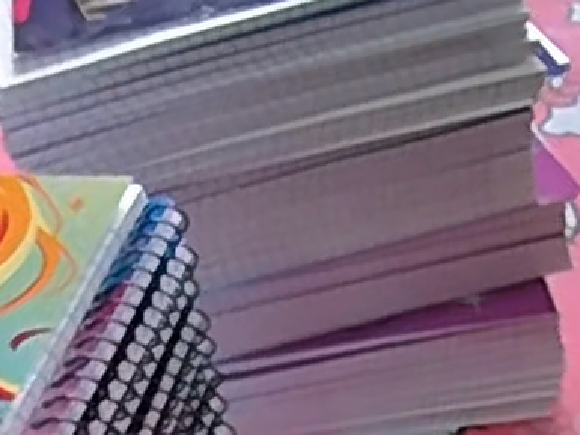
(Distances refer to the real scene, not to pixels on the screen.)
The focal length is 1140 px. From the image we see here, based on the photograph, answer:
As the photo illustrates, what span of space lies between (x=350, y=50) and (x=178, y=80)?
64 millimetres

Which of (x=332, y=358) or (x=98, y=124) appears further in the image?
(x=332, y=358)

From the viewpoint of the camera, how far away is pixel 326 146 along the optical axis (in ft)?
1.430

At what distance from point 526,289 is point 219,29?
0.208 metres

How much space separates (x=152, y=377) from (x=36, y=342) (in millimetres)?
42

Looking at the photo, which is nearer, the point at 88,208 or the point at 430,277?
the point at 88,208

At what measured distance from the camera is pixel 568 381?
21.53 inches

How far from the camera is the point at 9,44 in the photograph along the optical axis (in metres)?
0.407

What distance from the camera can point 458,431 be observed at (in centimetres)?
53.9

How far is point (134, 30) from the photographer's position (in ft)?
1.323

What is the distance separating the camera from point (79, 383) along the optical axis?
27.4 cm

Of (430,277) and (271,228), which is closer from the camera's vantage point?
(271,228)

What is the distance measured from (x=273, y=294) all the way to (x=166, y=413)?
0.169 metres

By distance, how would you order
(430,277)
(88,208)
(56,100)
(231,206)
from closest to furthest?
(88,208) < (56,100) < (231,206) < (430,277)

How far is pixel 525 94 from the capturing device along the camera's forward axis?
43.8cm

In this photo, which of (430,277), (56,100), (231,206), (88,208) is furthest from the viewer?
(430,277)

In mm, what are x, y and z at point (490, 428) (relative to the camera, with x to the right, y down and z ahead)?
(93, 98, 538)

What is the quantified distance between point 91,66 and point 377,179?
0.125m

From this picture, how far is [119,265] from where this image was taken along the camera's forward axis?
0.303 meters

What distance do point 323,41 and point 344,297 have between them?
133mm

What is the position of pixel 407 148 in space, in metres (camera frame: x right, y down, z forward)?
(0.046, -0.027, 0.447)

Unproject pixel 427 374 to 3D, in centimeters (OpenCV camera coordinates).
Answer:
(6.3, 7.2, 52.9)

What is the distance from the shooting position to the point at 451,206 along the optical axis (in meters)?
0.471
